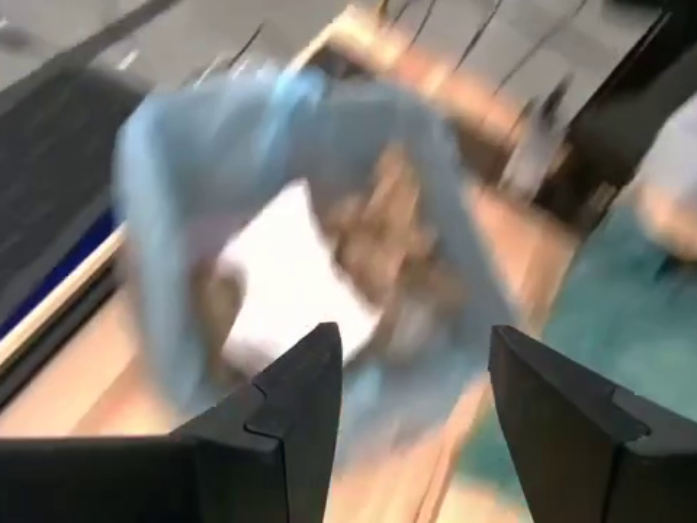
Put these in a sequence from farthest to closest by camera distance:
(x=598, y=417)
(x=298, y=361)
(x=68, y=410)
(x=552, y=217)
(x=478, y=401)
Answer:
(x=552, y=217), (x=478, y=401), (x=68, y=410), (x=298, y=361), (x=598, y=417)

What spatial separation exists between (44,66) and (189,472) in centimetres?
97.0

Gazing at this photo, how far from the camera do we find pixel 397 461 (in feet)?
1.41

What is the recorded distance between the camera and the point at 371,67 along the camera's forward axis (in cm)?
66.6

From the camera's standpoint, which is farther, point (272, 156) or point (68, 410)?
point (68, 410)

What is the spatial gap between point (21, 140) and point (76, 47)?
1069 mm

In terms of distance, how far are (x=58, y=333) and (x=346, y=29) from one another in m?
0.55

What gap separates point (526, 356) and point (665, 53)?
0.88 metres

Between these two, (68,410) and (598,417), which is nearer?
(598,417)

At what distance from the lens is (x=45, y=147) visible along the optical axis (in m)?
0.73

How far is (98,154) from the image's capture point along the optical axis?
740 millimetres

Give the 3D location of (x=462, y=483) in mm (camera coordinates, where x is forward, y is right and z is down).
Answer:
(432, 107, 208)

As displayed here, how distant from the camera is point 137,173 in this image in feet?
0.86

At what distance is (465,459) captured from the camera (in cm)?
44.3

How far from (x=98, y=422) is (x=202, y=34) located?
165.9cm

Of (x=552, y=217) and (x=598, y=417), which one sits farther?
(x=552, y=217)

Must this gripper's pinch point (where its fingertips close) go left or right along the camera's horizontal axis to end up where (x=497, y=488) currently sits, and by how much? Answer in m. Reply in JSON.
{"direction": "right", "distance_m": 0.124}

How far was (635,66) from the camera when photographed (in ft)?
2.52

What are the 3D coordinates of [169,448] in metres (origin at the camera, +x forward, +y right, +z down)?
(0.036, -0.013, 0.014)

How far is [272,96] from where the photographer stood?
0.964 ft

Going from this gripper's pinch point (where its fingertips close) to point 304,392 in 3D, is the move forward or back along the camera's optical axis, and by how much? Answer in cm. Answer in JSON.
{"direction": "back", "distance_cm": 3.8}

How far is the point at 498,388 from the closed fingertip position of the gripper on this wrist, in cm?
1.9

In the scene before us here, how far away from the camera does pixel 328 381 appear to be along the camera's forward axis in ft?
0.27

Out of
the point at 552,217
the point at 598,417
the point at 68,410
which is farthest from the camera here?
the point at 552,217

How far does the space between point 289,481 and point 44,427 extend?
0.42 meters

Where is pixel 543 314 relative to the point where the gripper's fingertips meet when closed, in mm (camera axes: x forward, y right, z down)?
(427, 211, 42)

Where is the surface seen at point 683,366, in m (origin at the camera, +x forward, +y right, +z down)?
(0.516, 0.391, 0.123)
